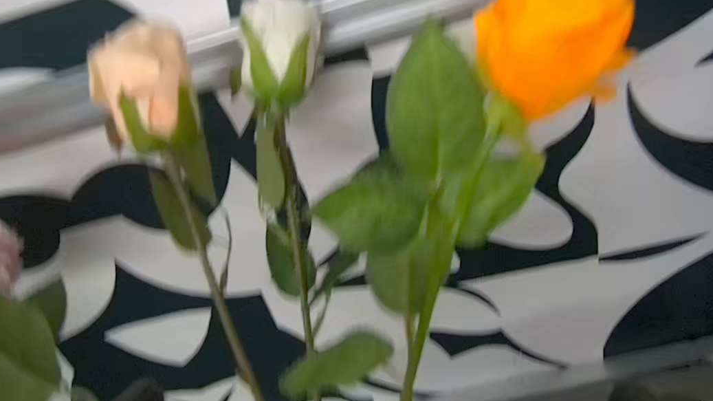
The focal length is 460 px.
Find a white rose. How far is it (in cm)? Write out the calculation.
Position in the image: (282, 24)
Edge pixels: (244, 50), (318, 49)
Size in the image = √((318 − 244)² + (50 − 49)²) = 74 px
Physical size ≈ 3.8 cm
Distance = focal length × physical size / size in the image = 460 × 3.8 / 74 = 23.6 cm
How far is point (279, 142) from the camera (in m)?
0.238
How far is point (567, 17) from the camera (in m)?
0.163
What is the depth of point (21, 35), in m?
0.329
